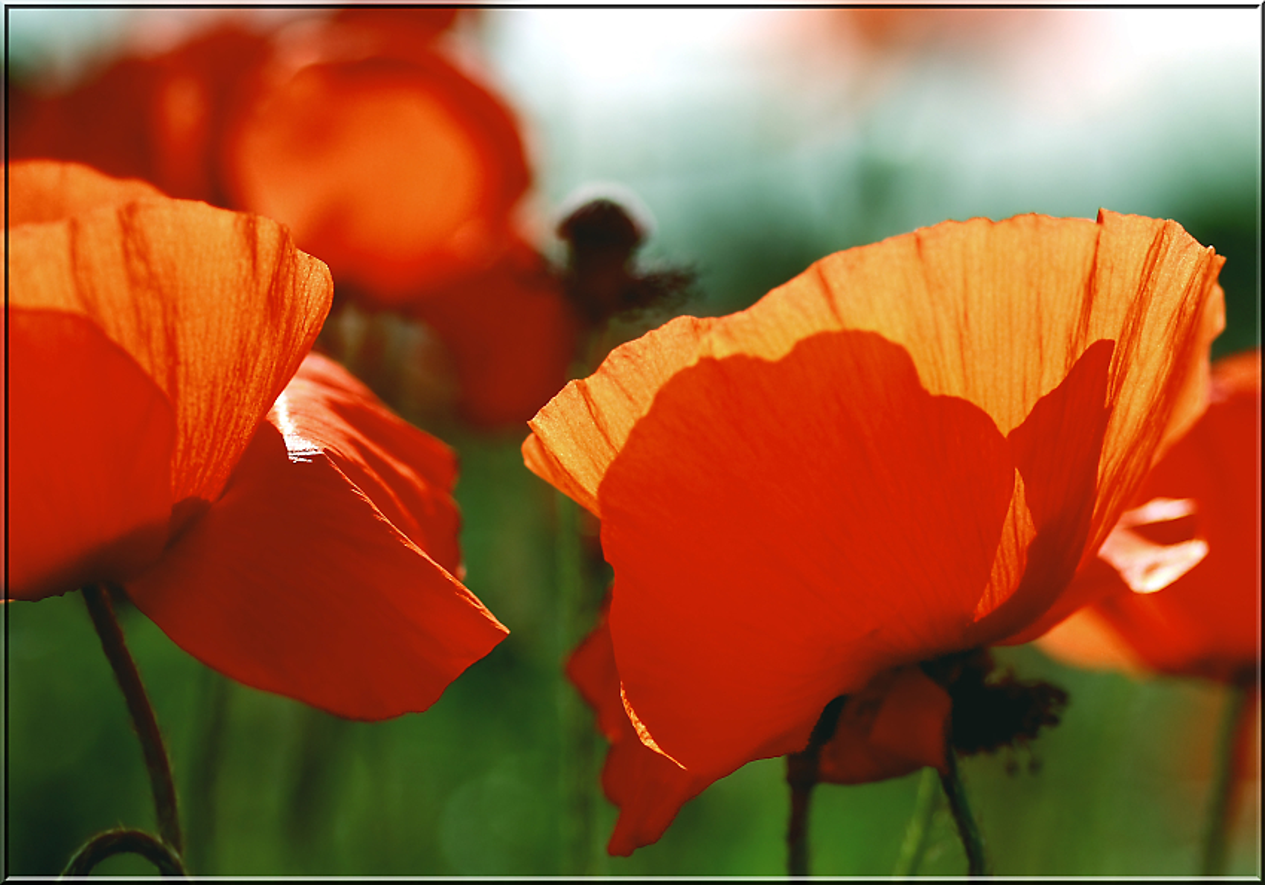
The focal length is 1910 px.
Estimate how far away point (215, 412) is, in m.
0.189
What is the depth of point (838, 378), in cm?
18.4
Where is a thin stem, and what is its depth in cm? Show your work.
Location: (137, 713)
Endpoints: (95, 588), (182, 850)
Size in the image = √((182 - 95)² + (850 - 588)²) = 276 px
True size ≈ 2.7 cm
Distance from the camera = focal length · true size / size in the image = 1910 · 2.7 / 276 = 18.7 cm
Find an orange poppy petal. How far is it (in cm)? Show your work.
Location: (793, 540)
Endpoints: (636, 713), (924, 391)
Size in the image = √((924 - 636)² + (713 - 391)²) = 432 px
True size ≈ 4.3 cm
Distance from the camera = focal length · true size / size in the image = 1910 · 4.3 / 432 = 19.0 cm
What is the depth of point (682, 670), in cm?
18.9
